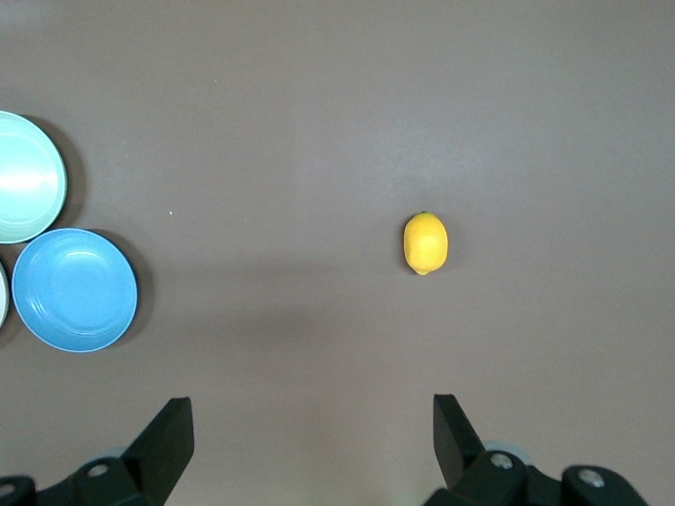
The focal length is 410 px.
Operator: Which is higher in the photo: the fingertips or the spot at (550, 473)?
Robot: The fingertips.
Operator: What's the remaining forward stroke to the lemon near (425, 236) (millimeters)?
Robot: About 409 mm.
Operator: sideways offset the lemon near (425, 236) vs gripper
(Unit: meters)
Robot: Right by 0.133 m.
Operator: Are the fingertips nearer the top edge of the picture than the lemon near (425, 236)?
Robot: No.
